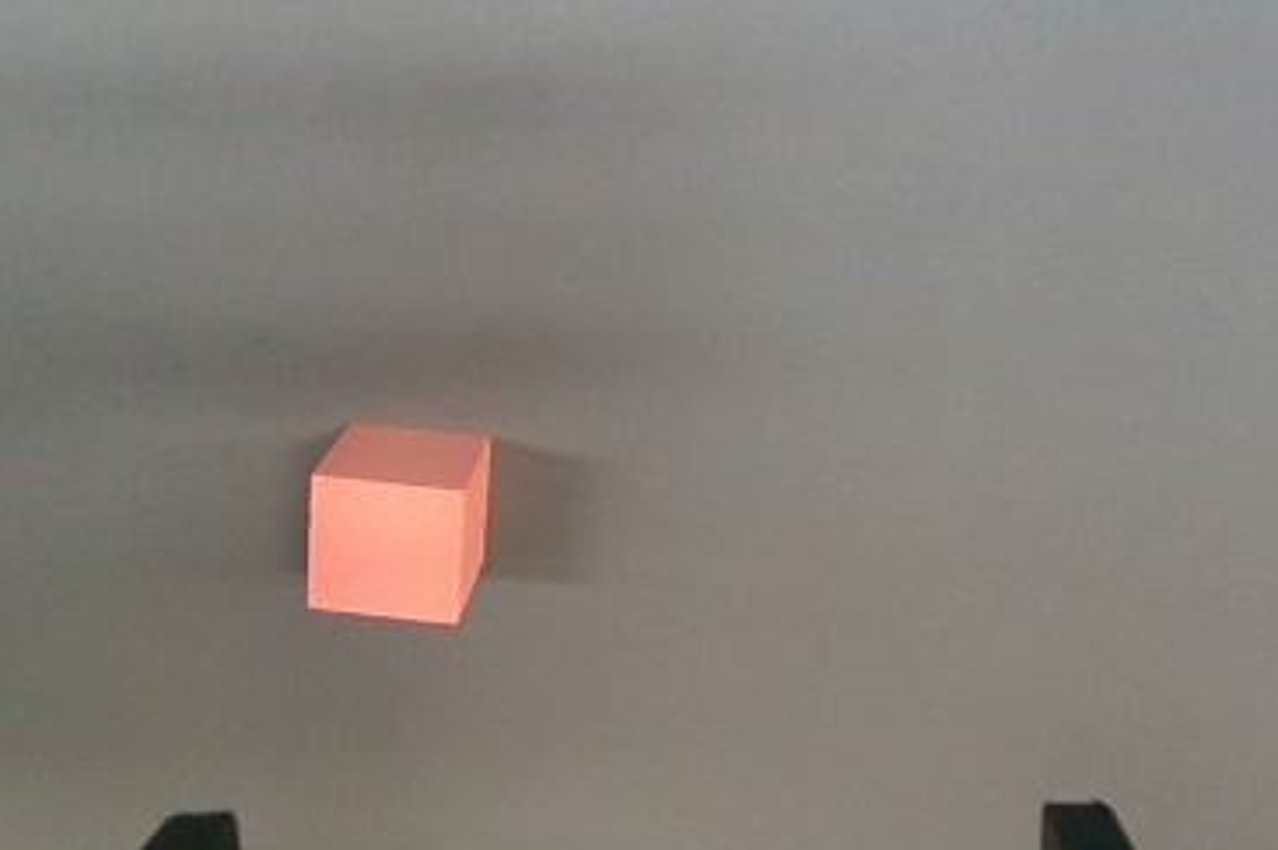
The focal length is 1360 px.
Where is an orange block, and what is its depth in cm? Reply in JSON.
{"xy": [400, 498], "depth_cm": 53.3}
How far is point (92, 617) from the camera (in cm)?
61.2
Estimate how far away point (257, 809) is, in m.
0.642
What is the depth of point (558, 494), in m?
0.594
